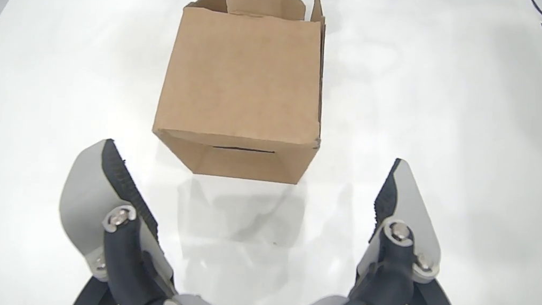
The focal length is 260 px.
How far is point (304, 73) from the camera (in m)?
0.132
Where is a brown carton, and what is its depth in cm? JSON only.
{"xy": [239, 107], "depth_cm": 12.4}
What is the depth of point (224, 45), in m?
0.136
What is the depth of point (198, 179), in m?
0.193
